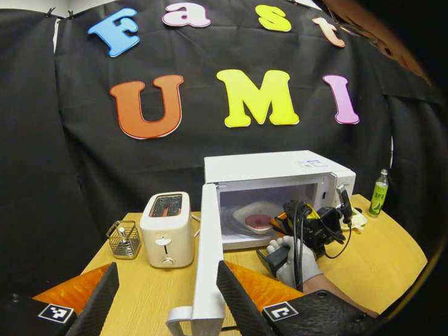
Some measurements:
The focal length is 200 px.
I wonder if the open door at [208, 265] is further away from the camera than the surface at [295, 70].
Answer: no
Measure how far the open door at [208, 265] and the surface at [160, 330] are from each other. I need it in mm.
Answer: 254
Now determine: the surface at [306, 297] or the surface at [47, 94], which is farther from the camera?
Answer: surface at [47, 94]
From this vantage point, how far off is the surface at [160, 330]? I need it in mm.
Answer: 233
how far away is the surface at [106, 222] from the camera in this shot
I need it in mm.
Answer: 737
Which is farther from the spot the photo was taken from, the surface at [254, 276] or the surface at [143, 187]?
Answer: surface at [143, 187]
Give me the direct distance from the surface at [106, 222] to the surface at [306, 297]. I need it in mm.
Answer: 899
